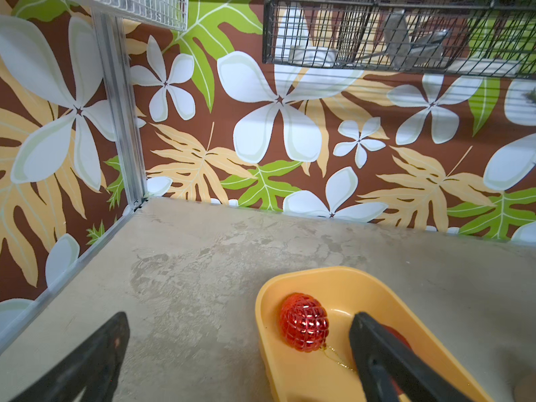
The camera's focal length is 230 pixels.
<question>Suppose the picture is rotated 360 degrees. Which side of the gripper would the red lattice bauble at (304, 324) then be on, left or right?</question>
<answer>right</answer>
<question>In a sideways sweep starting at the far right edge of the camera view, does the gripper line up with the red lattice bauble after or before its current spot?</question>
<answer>before</answer>
